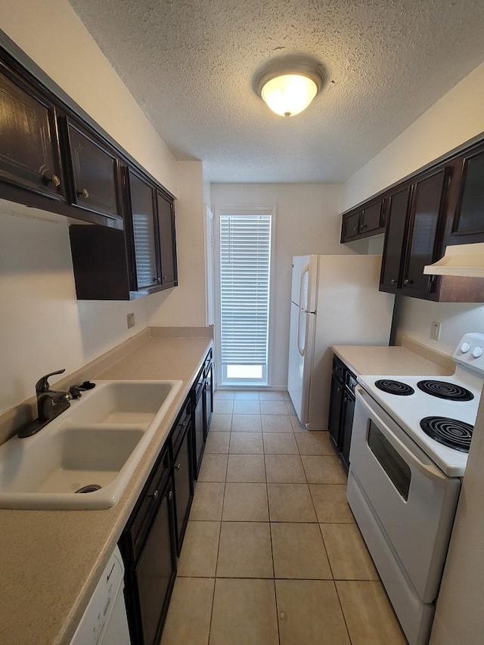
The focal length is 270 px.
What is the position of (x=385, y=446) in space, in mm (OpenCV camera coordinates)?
(760, 658, 1439)

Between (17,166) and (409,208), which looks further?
(409,208)

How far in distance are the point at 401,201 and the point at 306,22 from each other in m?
1.27

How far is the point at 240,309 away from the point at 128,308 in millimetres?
1494

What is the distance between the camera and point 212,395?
2785 millimetres

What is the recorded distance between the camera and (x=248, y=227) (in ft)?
10.4

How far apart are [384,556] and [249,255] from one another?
2.80 metres

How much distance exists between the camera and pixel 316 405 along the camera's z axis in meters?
2.66

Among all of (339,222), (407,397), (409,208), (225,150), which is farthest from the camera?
(339,222)

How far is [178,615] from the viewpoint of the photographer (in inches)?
50.6

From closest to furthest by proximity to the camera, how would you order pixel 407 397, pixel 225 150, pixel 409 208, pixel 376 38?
pixel 376 38
pixel 407 397
pixel 409 208
pixel 225 150

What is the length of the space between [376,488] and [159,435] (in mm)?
1185

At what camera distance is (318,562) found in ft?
5.04

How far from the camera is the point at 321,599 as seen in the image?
1.36m

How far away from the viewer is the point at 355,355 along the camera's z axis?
217 cm

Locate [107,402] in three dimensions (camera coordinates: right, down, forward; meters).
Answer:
(-0.78, 0.46, 1.57)

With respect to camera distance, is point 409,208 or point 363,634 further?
point 409,208

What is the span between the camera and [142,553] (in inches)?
36.6

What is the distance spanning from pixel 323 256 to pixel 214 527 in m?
2.17

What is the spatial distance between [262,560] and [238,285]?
2.55m

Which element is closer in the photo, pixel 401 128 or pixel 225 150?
pixel 401 128

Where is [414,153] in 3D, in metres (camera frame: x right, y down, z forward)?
(1.11, -1.08, 1.75)

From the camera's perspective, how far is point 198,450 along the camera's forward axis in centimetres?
206
